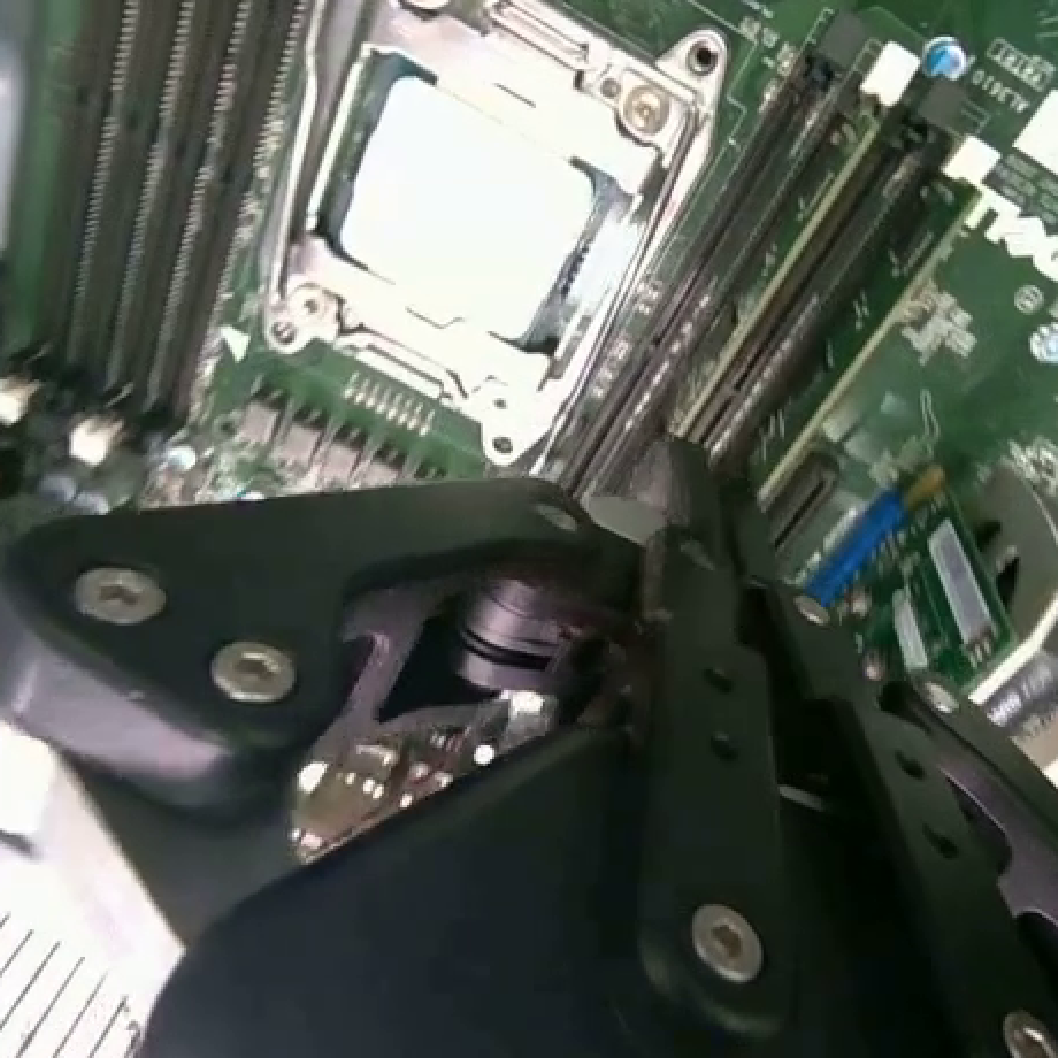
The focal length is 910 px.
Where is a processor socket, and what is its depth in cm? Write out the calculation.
Position in the image: (495, 171)
Endpoints: (307, 91), (640, 267)
Size in pixels = √((640 − 307)² + (267 − 91)²) = 377 px
Actual size ≈ 7.4 cm
Depth = focal length × actual size ÷ size in pixels = 910 × 7.4 ÷ 377 = 17.9 cm
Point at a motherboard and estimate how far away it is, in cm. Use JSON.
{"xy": [1001, 281], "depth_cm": 18.8}
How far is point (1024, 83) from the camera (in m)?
0.168
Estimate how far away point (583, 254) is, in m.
0.188
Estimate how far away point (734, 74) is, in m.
0.171
